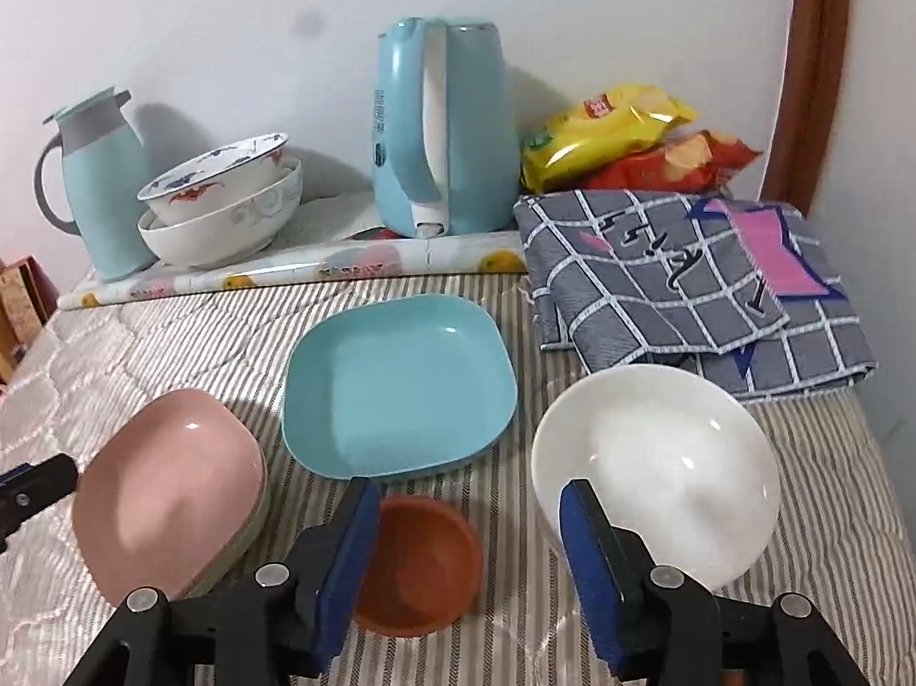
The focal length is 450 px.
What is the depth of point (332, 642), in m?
0.07
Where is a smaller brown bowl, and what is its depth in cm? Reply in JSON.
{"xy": [421, 581], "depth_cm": 20.9}
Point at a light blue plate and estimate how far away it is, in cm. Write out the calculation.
Location: (393, 388)
Edge pixels: (283, 407), (512, 369)
Size in pixels = √((512 - 283)² + (407 - 369)²) = 232 px
Real size ≈ 14.4 cm
Depth = focal length × real size / size in pixels = 450 × 14.4 / 232 = 27.9 cm
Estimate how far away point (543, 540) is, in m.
0.23
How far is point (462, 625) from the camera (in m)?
0.20
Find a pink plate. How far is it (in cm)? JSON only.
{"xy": [172, 491], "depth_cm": 24.7}
